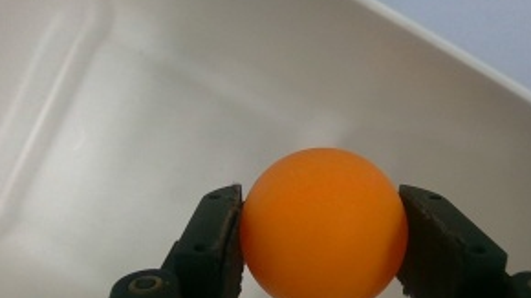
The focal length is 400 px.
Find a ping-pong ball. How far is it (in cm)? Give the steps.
Location: (325, 218)
Edges: (240, 231), (407, 231)
Span in pixels = 407 − 240 = 167 px
Actual span ≈ 3.5 cm
Distance from the camera = focal length × actual span ÷ span in pixels = 400 × 3.5 ÷ 167 = 8.4 cm
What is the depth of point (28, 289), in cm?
24.4
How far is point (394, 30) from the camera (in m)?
0.226
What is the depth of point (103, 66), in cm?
23.5
